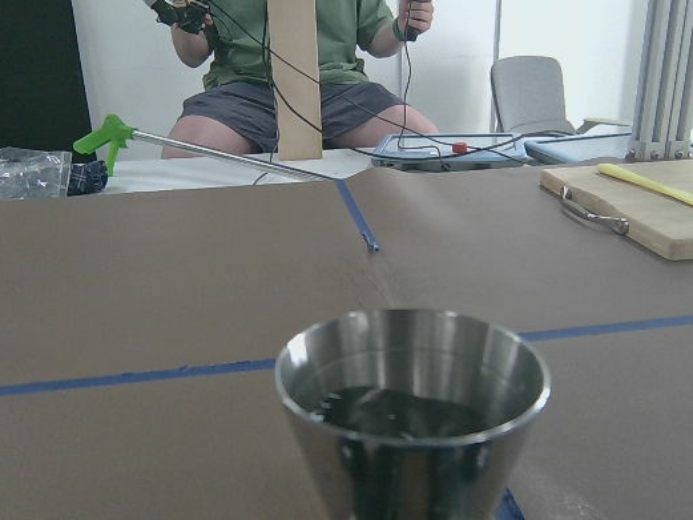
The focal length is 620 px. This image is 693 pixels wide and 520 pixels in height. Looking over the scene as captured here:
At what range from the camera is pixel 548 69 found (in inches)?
92.73

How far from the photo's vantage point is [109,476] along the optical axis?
0.879ft

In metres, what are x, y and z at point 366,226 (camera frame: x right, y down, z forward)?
(0.018, -0.030, 0.563)

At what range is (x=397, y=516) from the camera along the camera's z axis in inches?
6.80

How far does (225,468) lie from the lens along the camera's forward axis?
0.269 metres

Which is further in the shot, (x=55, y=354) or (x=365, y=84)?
(x=365, y=84)

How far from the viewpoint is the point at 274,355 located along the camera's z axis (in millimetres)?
356

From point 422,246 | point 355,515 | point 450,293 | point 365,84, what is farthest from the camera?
point 365,84

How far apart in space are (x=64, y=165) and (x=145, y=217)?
0.432 meters

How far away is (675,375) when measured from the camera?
320 millimetres

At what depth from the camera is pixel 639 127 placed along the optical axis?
732 millimetres

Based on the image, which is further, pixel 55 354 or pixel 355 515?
pixel 55 354

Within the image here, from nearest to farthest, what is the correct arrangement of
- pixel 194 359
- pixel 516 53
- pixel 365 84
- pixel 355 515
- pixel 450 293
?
1. pixel 355 515
2. pixel 194 359
3. pixel 450 293
4. pixel 365 84
5. pixel 516 53

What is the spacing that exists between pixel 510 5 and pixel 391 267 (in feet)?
8.027

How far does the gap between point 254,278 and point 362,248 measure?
99 millimetres

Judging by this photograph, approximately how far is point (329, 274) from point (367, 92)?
4.020 feet

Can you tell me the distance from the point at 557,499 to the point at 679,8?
636 mm

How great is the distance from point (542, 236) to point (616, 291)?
0.117m

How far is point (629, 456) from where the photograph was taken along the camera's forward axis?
10.44 inches

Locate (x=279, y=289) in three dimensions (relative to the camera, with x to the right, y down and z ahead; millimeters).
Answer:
(-47, 21, 442)

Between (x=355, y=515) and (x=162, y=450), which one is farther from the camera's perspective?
(x=162, y=450)

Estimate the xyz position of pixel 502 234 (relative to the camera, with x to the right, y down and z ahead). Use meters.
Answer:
(0.134, -0.022, 0.531)

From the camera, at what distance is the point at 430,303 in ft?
1.344
